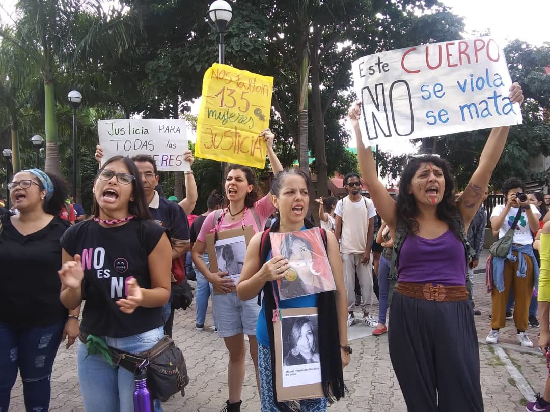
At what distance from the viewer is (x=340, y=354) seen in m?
2.17

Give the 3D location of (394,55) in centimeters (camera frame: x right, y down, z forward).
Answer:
(82, -103, 282)

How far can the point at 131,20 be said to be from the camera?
12.2 meters

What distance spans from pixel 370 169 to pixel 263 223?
118 cm

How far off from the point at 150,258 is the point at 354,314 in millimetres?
5051

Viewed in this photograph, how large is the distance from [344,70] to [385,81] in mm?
14519

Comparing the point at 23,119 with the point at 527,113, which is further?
the point at 23,119

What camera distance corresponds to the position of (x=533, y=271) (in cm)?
529

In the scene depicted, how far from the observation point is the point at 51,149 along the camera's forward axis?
1250 centimetres

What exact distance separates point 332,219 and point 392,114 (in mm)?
4648

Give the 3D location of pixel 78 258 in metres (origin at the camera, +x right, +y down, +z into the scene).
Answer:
(-0.96, 0.25, 2.01)

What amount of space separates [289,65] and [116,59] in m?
6.12

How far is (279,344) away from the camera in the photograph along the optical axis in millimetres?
2123

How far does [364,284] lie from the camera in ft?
19.2

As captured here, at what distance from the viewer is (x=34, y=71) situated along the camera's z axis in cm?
1248

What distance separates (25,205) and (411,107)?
8.77 ft

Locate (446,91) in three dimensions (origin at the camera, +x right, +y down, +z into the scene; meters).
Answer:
(1.16, -0.78, 2.79)

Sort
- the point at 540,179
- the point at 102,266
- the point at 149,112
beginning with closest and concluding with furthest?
the point at 102,266
the point at 540,179
the point at 149,112

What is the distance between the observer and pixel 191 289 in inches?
147

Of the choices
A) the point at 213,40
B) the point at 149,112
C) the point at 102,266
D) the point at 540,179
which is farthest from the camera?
the point at 149,112

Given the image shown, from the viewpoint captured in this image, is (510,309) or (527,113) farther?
(527,113)

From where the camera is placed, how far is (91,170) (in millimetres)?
29891

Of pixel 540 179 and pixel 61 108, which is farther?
pixel 61 108
